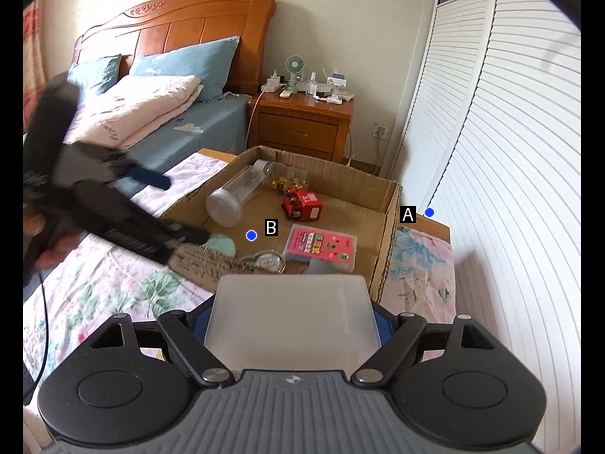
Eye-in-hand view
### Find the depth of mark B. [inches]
14.1 inches.

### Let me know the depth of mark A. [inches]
29.7 inches.

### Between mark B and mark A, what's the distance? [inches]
25.2 inches.

